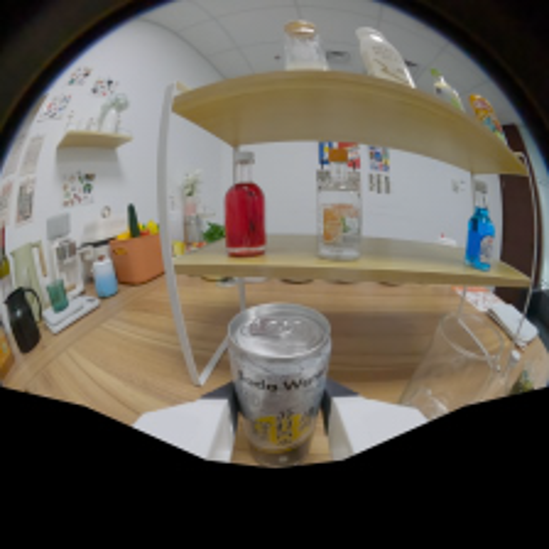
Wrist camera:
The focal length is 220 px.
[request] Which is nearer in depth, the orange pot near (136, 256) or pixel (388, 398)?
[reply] pixel (388, 398)
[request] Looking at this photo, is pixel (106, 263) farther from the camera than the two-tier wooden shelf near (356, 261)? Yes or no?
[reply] yes
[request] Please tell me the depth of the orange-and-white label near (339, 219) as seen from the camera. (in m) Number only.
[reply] 0.161
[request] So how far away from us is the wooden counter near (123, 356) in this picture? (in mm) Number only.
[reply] 265
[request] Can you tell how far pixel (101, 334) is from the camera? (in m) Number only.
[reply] 0.311
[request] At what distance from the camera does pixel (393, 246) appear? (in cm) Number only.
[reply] 24.9
